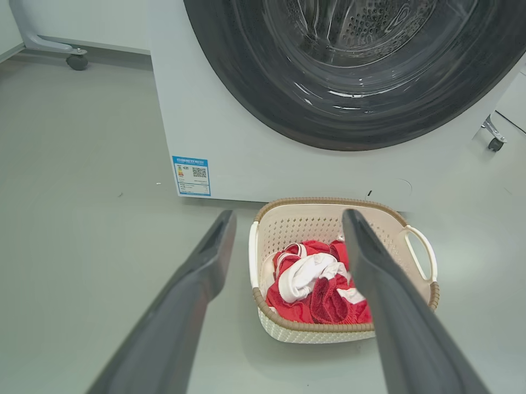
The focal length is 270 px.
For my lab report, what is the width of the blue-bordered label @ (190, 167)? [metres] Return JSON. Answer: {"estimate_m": 0.074}
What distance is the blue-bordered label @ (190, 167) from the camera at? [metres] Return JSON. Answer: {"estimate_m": 0.558}
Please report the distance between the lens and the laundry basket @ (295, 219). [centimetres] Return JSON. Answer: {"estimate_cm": 52.2}
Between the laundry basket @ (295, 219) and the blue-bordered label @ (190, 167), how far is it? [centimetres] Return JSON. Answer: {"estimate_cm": 24.7}
